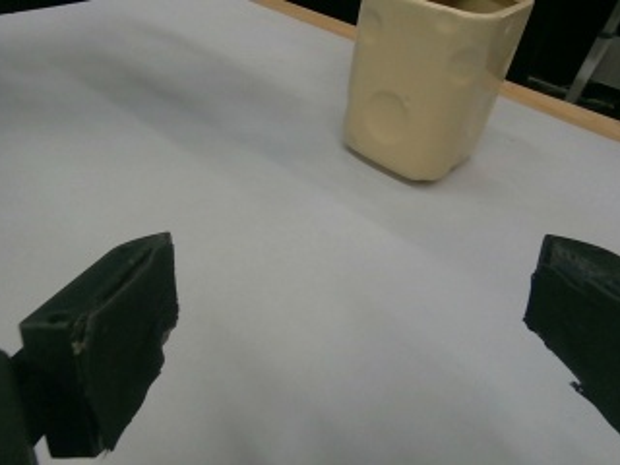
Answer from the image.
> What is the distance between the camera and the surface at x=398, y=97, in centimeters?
25.1 cm, roughly.
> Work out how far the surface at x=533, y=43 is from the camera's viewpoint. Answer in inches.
Roughly 62.3 in from the viewpoint.
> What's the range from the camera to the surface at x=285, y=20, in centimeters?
The depth is 50.6 cm.
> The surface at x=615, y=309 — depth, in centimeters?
Maybe 6.8 cm.
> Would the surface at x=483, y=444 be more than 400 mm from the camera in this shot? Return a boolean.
false
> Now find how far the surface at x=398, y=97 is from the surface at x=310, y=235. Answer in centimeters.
Approximately 9.7 cm.
